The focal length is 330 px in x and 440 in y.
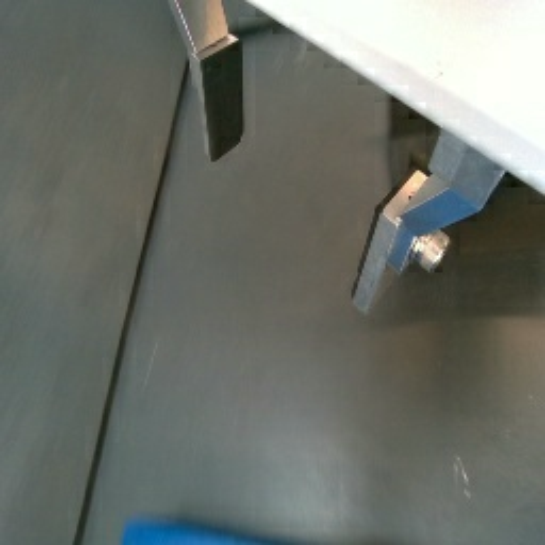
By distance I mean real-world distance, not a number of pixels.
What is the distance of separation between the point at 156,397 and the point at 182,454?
0.04 m

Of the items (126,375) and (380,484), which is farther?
(126,375)

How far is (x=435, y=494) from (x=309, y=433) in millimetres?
71

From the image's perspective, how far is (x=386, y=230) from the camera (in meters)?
0.11

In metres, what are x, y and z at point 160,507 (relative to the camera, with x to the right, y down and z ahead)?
(-0.068, 0.112, 0.213)

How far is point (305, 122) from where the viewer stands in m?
0.30

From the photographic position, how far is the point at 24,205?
0.24 metres

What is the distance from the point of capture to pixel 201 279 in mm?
268

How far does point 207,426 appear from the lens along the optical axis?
8.80 inches

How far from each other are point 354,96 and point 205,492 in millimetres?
263

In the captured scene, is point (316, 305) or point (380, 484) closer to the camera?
point (380, 484)

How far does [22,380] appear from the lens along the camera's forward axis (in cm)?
21.9

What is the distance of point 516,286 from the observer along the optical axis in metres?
0.20

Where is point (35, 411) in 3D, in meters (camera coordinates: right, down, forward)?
(-0.153, 0.068, 0.219)

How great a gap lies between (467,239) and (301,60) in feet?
0.67

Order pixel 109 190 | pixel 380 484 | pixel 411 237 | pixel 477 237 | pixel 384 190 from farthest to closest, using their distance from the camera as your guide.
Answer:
1. pixel 109 190
2. pixel 384 190
3. pixel 477 237
4. pixel 380 484
5. pixel 411 237

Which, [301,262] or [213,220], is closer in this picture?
[301,262]

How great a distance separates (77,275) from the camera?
9.97 inches

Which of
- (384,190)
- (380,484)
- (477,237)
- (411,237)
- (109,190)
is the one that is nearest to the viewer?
(411,237)

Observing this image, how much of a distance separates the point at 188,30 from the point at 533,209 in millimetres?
216

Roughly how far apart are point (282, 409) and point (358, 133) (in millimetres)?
179

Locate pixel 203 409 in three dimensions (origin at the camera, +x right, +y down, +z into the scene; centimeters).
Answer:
(-4.3, 6.9, 22.8)

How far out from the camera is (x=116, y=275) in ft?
0.88
